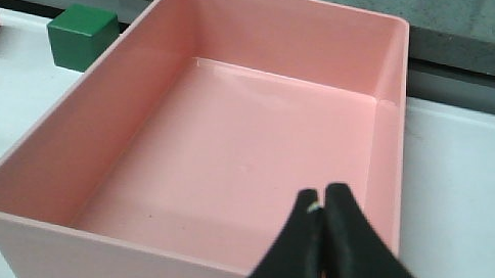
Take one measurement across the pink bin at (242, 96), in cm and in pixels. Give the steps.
Real size ≈ 23.5 cm
Edges: (39, 122), (399, 200)
Apparent size = √((399 − 39)² + (200 − 122)²) = 368 px
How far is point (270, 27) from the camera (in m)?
0.530
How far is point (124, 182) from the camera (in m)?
0.416
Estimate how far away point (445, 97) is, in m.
0.582
